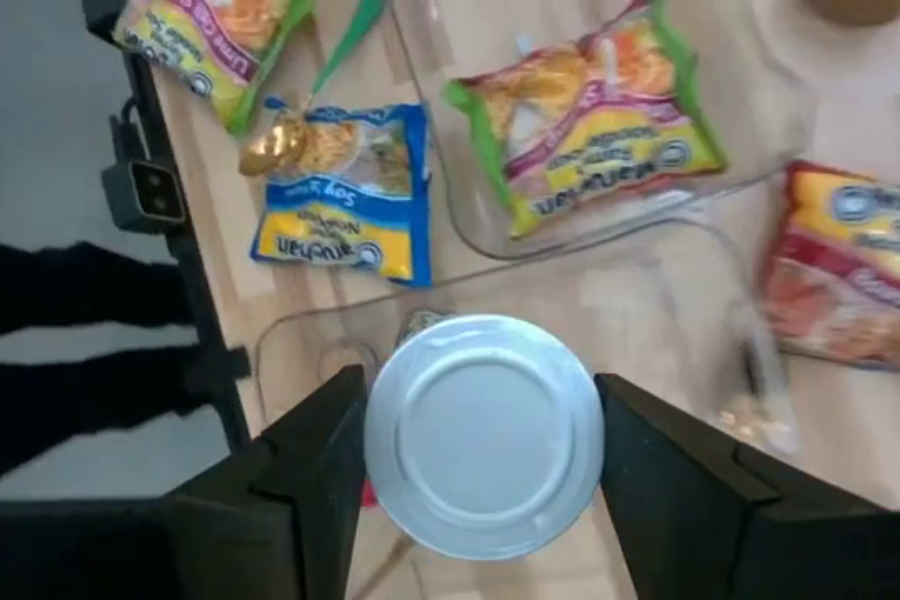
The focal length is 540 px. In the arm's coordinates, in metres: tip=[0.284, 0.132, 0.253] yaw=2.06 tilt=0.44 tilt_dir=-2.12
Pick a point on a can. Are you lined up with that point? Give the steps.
Can: pixel (482, 437)
Spot straight below the gripper: (484, 393)
Gap right in the image ≈ 0.002 m
Gap up in the image ≈ -0.005 m
Image right, in the arm's axes = (cos(yaw), sin(yaw)) = (cos(2.06), sin(2.06)) = (-0.470, 0.883)
Image up, in the arm's axes = (-sin(yaw), cos(yaw)) = (-0.883, -0.470)
Move = gap right × image right + gap up × image up = 0.002 × (-0.470, 0.883) + (-0.005) × (-0.883, -0.470) = (0.003, 0.004) m
New position = tip + move = (0.284, 0.132) + (0.003, 0.004) = (0.287, 0.136) m
Distance to move = √(0.003² + 0.004²) = 0.005 m
Lined up (within 0.02 m)? 0.005 < 0.02, so yes
